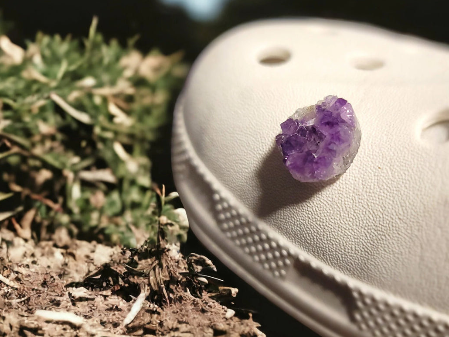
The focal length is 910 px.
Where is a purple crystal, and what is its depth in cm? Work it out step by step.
Position in the image: (320, 140)
Endpoints: (290, 174), (350, 104)
Size in the image = sqrt((350 - 290)^2 + (174 - 104)^2) = 92 px
Actual size ≈ 2.5 cm
Distance = focal length * actual size / size in the image = 910 * 2.5 / 92 = 24.7 cm
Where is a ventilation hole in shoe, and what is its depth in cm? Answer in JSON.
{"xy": [442, 127], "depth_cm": 25.7}
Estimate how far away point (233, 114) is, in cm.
28.1
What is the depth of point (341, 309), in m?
0.25
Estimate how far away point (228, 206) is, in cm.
27.2
